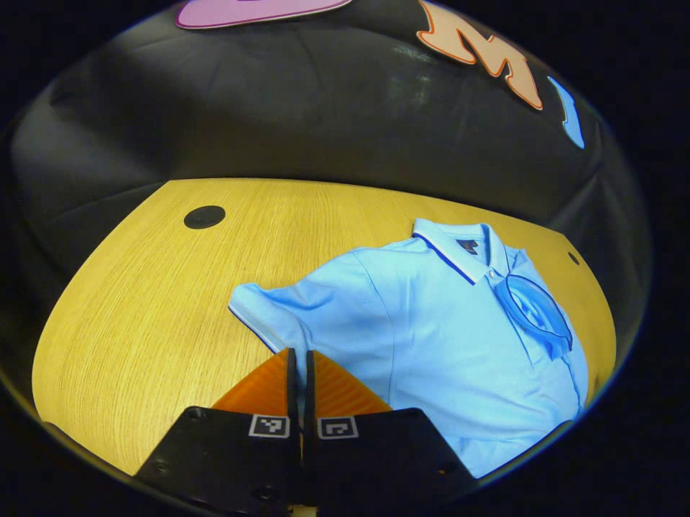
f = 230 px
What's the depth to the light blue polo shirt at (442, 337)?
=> 170 mm or so.
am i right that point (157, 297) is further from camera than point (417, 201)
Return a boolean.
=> false
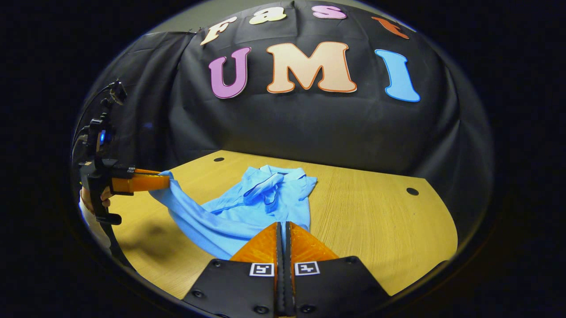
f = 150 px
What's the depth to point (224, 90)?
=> 598 mm or so.
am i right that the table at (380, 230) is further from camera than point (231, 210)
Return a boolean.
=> false
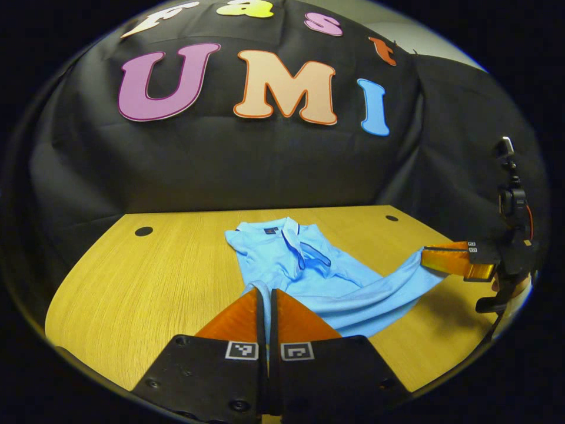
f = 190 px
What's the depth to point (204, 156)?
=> 474 mm or so.
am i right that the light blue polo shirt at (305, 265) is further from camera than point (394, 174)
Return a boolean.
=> false
